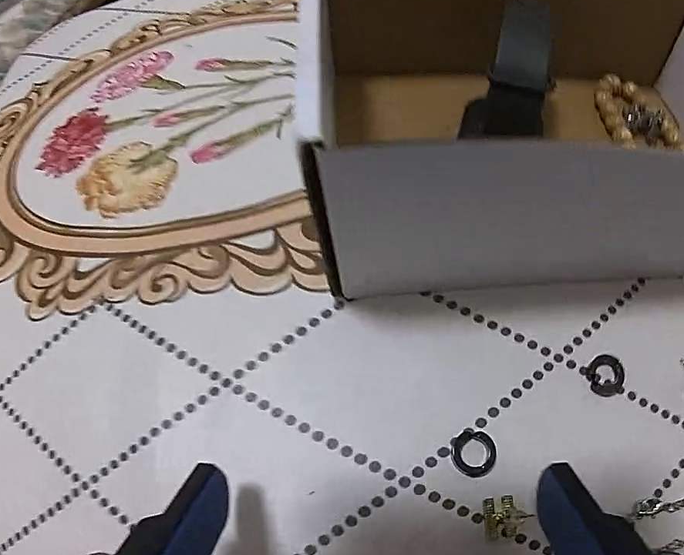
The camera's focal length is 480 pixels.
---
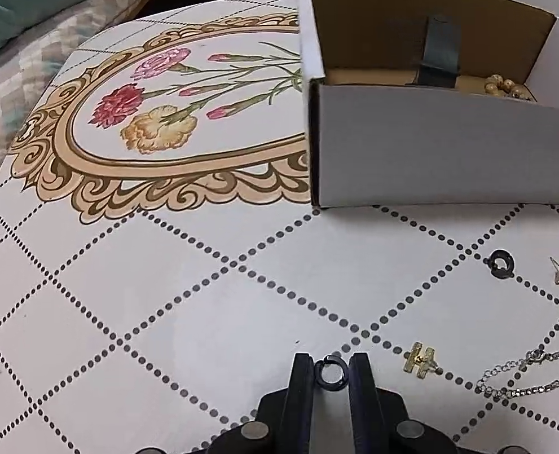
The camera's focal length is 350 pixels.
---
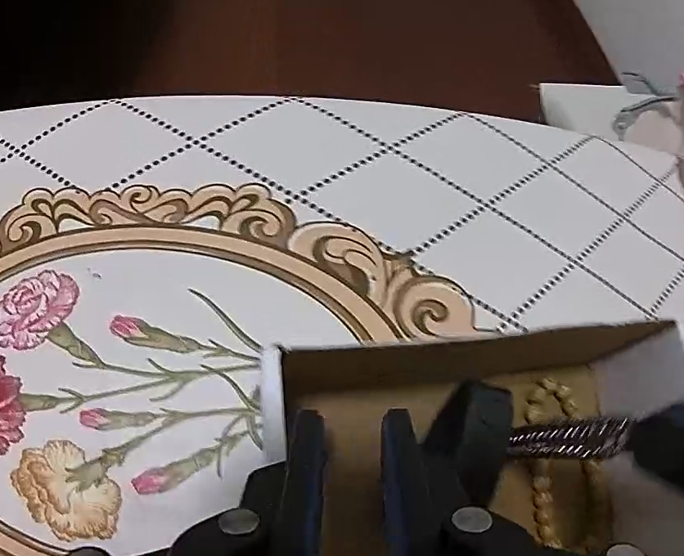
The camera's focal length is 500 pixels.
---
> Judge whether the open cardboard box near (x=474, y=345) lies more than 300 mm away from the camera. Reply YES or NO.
NO
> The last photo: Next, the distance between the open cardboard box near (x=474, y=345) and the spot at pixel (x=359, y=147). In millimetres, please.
141 mm
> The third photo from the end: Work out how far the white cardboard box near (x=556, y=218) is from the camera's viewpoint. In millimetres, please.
115 mm
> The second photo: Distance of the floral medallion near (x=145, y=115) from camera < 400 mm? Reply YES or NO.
YES
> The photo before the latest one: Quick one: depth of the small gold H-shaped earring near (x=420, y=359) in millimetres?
119 mm
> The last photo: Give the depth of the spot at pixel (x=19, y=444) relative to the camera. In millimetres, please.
181 mm
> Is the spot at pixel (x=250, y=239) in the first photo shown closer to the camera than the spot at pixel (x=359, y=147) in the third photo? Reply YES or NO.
YES
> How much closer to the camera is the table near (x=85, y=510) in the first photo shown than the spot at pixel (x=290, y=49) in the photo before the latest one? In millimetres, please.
108 mm
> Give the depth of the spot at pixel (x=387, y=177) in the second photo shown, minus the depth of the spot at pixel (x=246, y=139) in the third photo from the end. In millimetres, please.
-55 mm
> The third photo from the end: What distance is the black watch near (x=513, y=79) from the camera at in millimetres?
136 mm
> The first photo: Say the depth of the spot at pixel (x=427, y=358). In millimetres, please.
141 mm
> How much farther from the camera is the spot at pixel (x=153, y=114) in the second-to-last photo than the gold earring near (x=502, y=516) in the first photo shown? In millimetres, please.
92 mm
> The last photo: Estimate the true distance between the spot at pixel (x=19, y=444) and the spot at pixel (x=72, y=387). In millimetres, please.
38 mm
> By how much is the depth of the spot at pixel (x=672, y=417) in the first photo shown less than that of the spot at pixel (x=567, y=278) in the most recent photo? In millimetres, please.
140 mm
